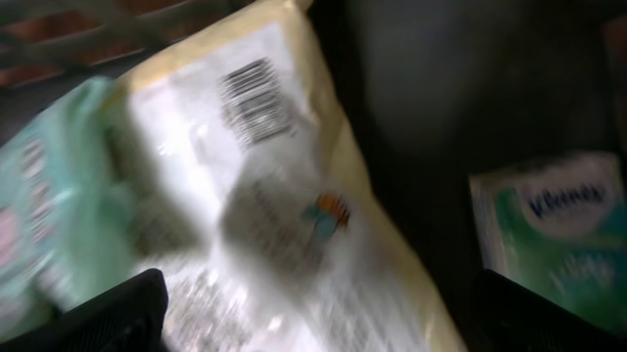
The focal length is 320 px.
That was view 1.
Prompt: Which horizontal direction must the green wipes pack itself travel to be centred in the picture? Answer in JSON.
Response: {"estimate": "left"}

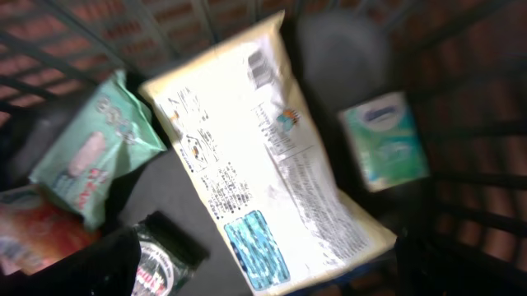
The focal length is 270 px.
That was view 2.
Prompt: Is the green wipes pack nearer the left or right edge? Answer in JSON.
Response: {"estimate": "left"}

